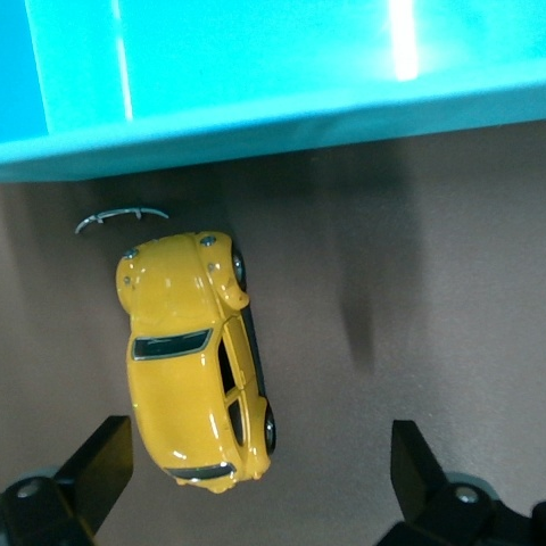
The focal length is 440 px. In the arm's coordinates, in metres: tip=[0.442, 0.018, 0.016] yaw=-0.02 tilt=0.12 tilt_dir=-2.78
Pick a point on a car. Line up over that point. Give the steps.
Car: pixel (204, 418)
Going straight down, the gripper lands at: (266, 434)
Offset right in the picture ≈ -0.019 m
Offset up in the picture ≈ 0.015 m
Picture right, in the arm's axes = (cos(yaw), sin(yaw)) = (cos(-0.02), sin(-0.02)) = (1.000, -0.020)
Picture up, in the arm's axes = (-sin(yaw), cos(yaw)) = (0.020, 1.000)
Move = offset right × picture right + offset up × picture up = -0.019 × (1.000, -0.020) + 0.015 × (0.020, 1.000) = (-0.019, 0.015) m
New position = tip + move = (0.442, 0.018) + (-0.019, 0.015) = (0.423, 0.033) m
Distance to move = √((-0.019)² + 0.015²) = 0.024 m
Lined up to begin with (within 0.02 m)? 0.024 ≥ 0.02, so no
